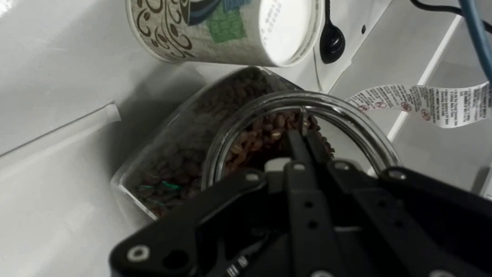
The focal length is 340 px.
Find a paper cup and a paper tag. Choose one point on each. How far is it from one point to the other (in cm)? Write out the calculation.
Paper cup: at (225, 7), depth ≈ 19.0 cm
Paper tag: at (453, 107), depth ≈ 28.0 cm
Gap across the image ≈ 19.2 cm
Depth gap = 28.0 - 19.0 = 9.0 cm
Total distance = √(gap across the image² + depth gap²) = √(19.2² + 9.0²) = 21.2 cm
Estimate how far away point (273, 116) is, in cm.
22.8
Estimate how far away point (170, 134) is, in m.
0.22
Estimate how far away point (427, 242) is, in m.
0.08
